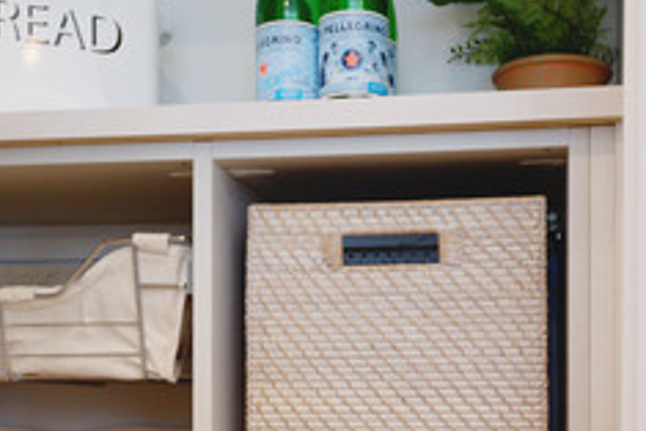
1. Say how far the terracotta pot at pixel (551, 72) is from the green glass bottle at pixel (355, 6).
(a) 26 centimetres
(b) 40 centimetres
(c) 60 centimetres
(a)
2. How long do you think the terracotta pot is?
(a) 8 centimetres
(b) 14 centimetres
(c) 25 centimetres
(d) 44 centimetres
(b)
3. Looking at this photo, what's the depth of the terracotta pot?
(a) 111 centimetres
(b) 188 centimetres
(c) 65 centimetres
(b)
